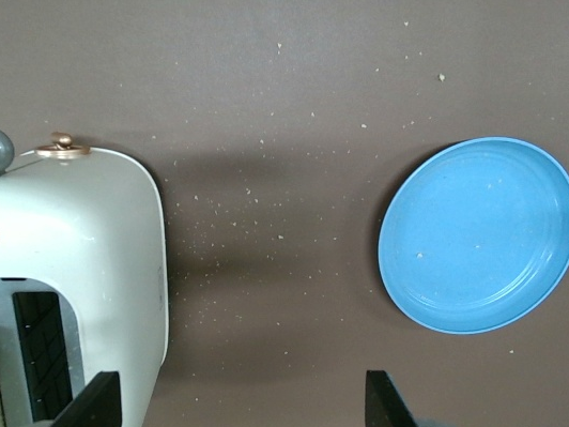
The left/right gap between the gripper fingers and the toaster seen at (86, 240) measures 9 centimeters left.
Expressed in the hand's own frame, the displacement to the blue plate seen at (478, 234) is 22 centimeters right, 3 centimeters up and 25 centimeters forward.
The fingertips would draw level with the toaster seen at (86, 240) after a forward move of 6 centimeters.
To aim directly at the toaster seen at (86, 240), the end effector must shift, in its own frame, up.
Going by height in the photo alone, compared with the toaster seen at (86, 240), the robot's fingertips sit lower.
